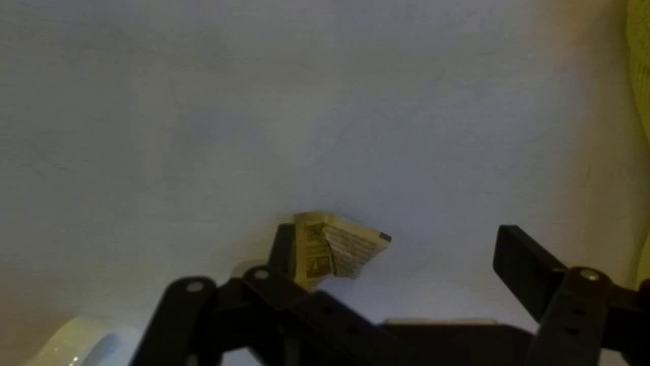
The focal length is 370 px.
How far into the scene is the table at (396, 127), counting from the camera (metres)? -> 0.201 metres.
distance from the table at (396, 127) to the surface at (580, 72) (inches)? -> Around 3.8 inches.
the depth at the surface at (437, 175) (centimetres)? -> 20.8 centimetres or so.
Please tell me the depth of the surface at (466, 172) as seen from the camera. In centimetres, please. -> I'd estimate 20.8 centimetres.
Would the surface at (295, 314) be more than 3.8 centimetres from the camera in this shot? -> Yes
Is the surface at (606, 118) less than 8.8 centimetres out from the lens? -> No
